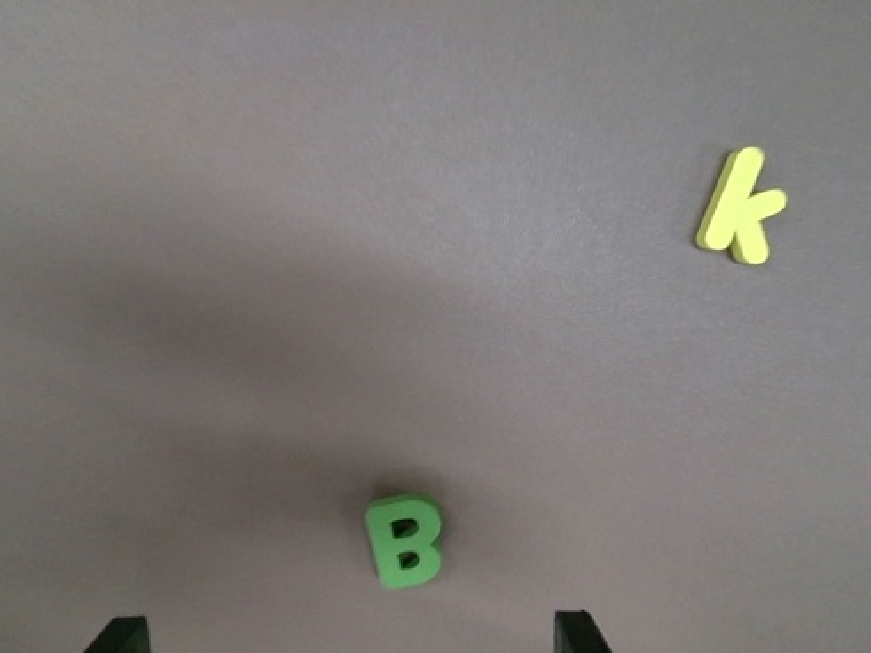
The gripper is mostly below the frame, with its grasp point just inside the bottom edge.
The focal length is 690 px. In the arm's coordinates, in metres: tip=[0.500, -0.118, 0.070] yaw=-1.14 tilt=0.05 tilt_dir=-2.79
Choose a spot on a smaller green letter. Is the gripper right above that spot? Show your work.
Smaller green letter: at (405, 522)
Spot straight below the gripper: (366, 513)
Error right in the image ≈ 0.013 m
Error up in the image ≈ -0.006 m
Image right, in the arm's axes = (cos(yaw), sin(yaw)) = (cos(-1.14), sin(-1.14)) = (0.418, -0.909)
Image up, in the arm's axes = (-sin(yaw), cos(yaw)) = (0.909, 0.418)
Move = error right × image right + error up × image up = 0.013 × (0.418, -0.909) + (-0.006) × (0.909, 0.418) = (0.000, -0.014) m
New position = tip + move = (0.500, -0.118) + (0.000, -0.014) = (0.500, -0.132) m
Distance to move = √(0.000² + (-0.014)²) = 0.014 m
Lined up (within 0.02 m)? 0.014 < 0.02, so yes
